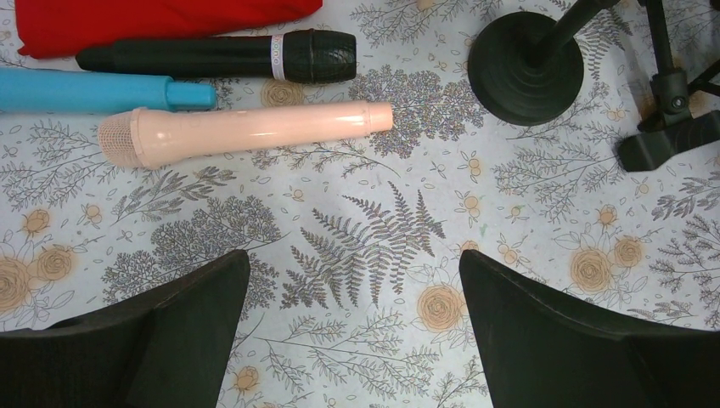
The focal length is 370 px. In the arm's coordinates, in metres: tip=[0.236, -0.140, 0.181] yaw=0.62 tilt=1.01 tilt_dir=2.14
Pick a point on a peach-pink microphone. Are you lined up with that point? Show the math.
Peach-pink microphone: pixel (149, 139)
Spot straight below the gripper: (342, 256)
Offset right in the image: about -0.148 m
Offset up in the image: about 0.086 m
Image right, in the arm's axes = (cos(yaw), sin(yaw)) = (cos(0.62), sin(0.62)) = (0.814, 0.581)
Image up, in the arm's axes = (-sin(yaw), cos(yaw)) = (-0.581, 0.814)
Move = offset right * image right + offset up * image up = -0.148 * (0.814, 0.581) + 0.086 * (-0.581, 0.814) = (-0.170, -0.016) m
Target = tip + move = (0.236, -0.140) + (-0.170, -0.016) = (0.066, -0.156) m
Length of the move = sqrt((-0.170)^2 + (-0.016)^2) = 0.171 m
Lined up (within 0.02 m)? 0.171 >= 0.02, so no
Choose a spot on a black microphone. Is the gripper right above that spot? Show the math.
Black microphone: pixel (306, 55)
Spot straight below the gripper: (342, 256)
Offset right in the image: about -0.032 m
Offset up in the image: about 0.160 m
Image right, in the arm's axes = (cos(yaw), sin(yaw)) = (cos(0.62), sin(0.62)) = (0.814, 0.581)
Image up, in the arm's axes = (-sin(yaw), cos(yaw)) = (-0.581, 0.814)
Move = offset right * image right + offset up * image up = -0.032 * (0.814, 0.581) + 0.160 * (-0.581, 0.814) = (-0.119, 0.112) m
Target = tip + move = (0.236, -0.140) + (-0.119, 0.112) = (0.117, -0.028) m
Length of the move = sqrt((-0.119)^2 + 0.112^2) = 0.163 m
Lined up (within 0.02 m)? 0.163 >= 0.02, so no
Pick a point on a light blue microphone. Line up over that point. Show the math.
Light blue microphone: pixel (36, 89)
Spot straight below the gripper: (342, 256)
Offset right in the image: about -0.243 m
Offset up in the image: about 0.129 m
Image right, in the arm's axes = (cos(yaw), sin(yaw)) = (cos(0.62), sin(0.62)) = (0.814, 0.581)
Image up, in the arm's axes = (-sin(yaw), cos(yaw)) = (-0.581, 0.814)
Move = offset right * image right + offset up * image up = -0.243 * (0.814, 0.581) + 0.129 * (-0.581, 0.814) = (-0.273, -0.036) m
Target = tip + move = (0.236, -0.140) + (-0.273, -0.036) = (-0.037, -0.176) m
Length of the move = sqrt((-0.273)^2 + (-0.036)^2) = 0.275 m
Lined up already (within 0.02 m)? 0.275 >= 0.02, so no
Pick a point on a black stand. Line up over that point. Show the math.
Black stand: pixel (678, 133)
Spot straight below the gripper: (342, 256)
Offset right in the image: about 0.300 m
Offset up in the image: about 0.108 m
Image right, in the arm's axes = (cos(yaw), sin(yaw)) = (cos(0.62), sin(0.62)) = (0.814, 0.581)
Image up, in the arm's axes = (-sin(yaw), cos(yaw)) = (-0.581, 0.814)
Move = offset right * image right + offset up * image up = 0.300 * (0.814, 0.581) + 0.108 * (-0.581, 0.814) = (0.181, 0.262) m
Target = tip + move = (0.236, -0.140) + (0.181, 0.262) = (0.417, 0.122) m
Length of the move = sqrt(0.181^2 + 0.262^2) = 0.318 m
Lined up already (within 0.02 m)? 0.318 >= 0.02, so no
